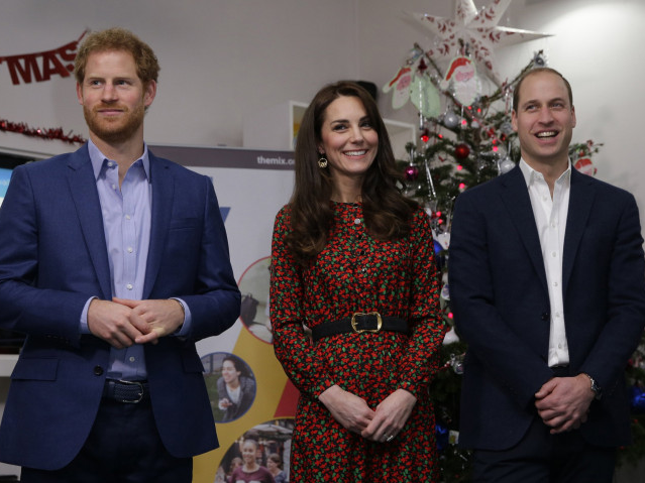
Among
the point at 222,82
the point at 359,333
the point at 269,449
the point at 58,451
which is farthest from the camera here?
the point at 222,82

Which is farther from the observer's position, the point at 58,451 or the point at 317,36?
the point at 317,36

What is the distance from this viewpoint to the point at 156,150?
11.8ft

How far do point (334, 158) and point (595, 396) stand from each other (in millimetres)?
1000

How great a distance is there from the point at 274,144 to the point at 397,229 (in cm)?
304

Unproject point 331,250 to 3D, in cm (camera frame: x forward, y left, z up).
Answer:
(233, -3, -3)

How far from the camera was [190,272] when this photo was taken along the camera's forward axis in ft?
6.61

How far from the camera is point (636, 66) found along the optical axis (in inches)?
182

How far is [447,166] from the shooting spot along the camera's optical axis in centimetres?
400

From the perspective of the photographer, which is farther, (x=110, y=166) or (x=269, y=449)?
(x=269, y=449)

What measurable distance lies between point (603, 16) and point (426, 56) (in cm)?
128

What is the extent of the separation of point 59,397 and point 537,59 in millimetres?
3096

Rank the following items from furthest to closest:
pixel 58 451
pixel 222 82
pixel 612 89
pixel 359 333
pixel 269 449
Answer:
pixel 222 82
pixel 612 89
pixel 269 449
pixel 359 333
pixel 58 451

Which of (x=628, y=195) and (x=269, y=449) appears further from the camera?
(x=269, y=449)

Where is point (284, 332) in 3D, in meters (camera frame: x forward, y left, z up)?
(2.26, 0.11, -0.25)

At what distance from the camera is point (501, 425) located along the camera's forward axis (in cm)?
217

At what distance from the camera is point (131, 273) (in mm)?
1917

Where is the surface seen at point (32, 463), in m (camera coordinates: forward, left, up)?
(1.75, 0.62, -0.47)

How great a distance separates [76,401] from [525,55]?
4190 millimetres

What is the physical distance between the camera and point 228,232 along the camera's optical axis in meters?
3.63

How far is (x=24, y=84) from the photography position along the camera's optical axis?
483 centimetres

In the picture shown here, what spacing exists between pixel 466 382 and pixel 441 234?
5.28ft

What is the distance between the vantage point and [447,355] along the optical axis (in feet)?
12.2
